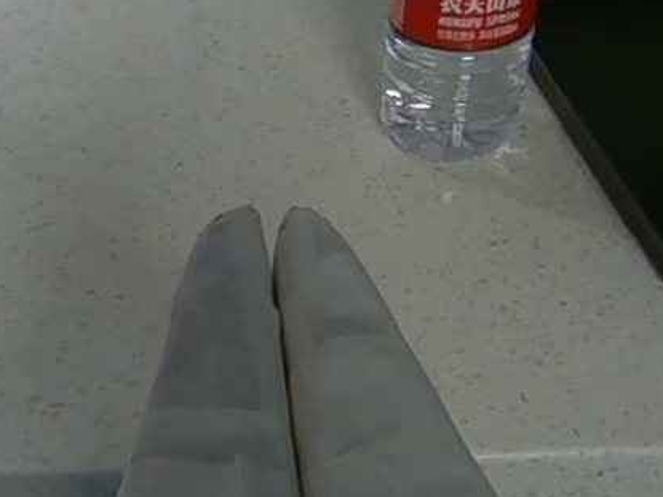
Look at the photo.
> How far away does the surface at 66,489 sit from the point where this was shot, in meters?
The depth is 0.363 meters.
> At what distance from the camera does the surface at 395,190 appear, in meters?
Close to 0.501 meters.
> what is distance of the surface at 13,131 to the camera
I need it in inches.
20.6 inches, roughly.
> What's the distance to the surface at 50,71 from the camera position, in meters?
I'd say 0.569 meters.
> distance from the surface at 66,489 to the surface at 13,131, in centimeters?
Estimated: 22.8 centimeters.
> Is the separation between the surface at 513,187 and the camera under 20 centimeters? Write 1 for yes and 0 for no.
0
